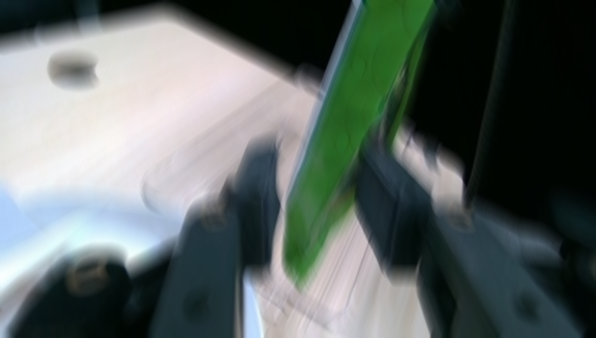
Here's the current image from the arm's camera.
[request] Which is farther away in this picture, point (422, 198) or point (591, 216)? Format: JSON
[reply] {"answer": "point (591, 216)"}
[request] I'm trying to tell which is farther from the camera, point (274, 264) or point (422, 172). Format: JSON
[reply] {"answer": "point (422, 172)"}
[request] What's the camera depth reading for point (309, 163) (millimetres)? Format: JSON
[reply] {"answer_mm": 106}
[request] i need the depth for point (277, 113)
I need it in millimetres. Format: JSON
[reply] {"answer_mm": 441}
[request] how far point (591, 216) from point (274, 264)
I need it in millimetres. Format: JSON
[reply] {"answer_mm": 401}
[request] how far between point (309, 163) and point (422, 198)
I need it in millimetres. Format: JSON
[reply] {"answer_mm": 40}
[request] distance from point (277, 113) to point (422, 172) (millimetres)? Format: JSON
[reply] {"answer_mm": 225}
